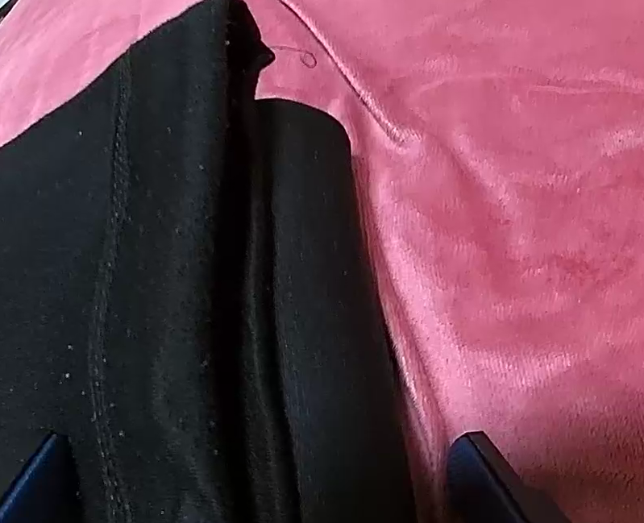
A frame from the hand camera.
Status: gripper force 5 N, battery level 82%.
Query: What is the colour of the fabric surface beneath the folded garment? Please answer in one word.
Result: Pink
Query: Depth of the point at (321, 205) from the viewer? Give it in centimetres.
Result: Roughly 14 centimeters
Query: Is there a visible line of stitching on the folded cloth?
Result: Yes, there is.
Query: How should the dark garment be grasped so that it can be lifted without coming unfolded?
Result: Grip all folded layers together.
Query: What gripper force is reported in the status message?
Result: 5 N
